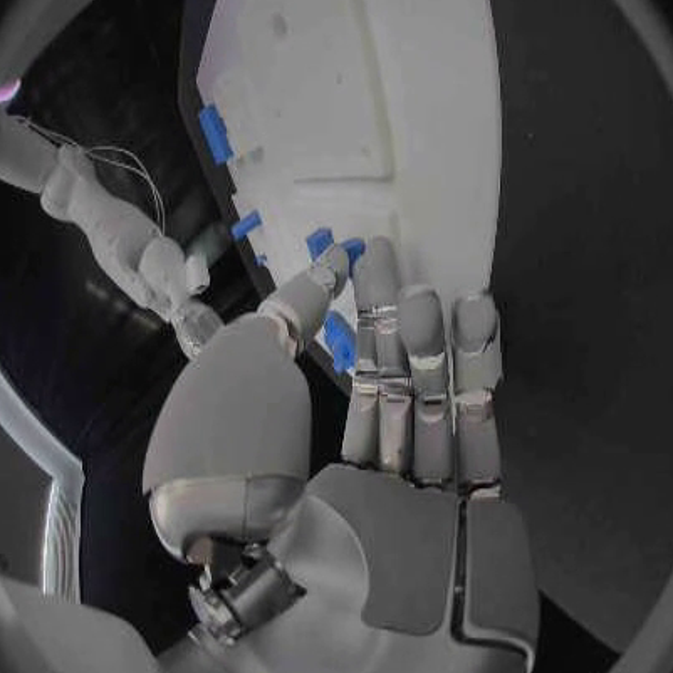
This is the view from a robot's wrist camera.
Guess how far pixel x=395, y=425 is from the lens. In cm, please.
Roughly 9.2 centimetres.
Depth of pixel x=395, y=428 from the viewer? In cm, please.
Roughly 9.2 centimetres.
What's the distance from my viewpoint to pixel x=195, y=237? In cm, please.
Roughly 102.4 centimetres.
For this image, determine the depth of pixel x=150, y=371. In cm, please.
Roughly 119.6 centimetres.
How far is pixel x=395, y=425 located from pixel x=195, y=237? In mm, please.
Roughly 1289 millimetres.
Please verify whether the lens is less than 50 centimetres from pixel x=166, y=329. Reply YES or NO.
NO.
